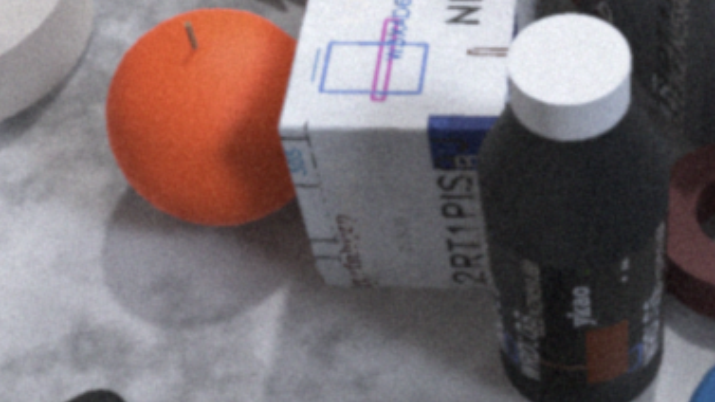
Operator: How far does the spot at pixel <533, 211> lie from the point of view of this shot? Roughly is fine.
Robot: Close to 15 inches.
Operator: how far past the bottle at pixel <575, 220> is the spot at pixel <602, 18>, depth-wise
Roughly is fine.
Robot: Close to 6 inches.
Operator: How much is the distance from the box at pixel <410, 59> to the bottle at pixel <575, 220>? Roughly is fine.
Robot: 3 inches
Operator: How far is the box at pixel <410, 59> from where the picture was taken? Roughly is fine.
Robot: Somewhere near 17 inches.
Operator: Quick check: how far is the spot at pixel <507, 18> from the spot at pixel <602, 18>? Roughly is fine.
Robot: About 4 inches.
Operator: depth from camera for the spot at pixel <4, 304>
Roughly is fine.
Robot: Its depth is about 20 inches.
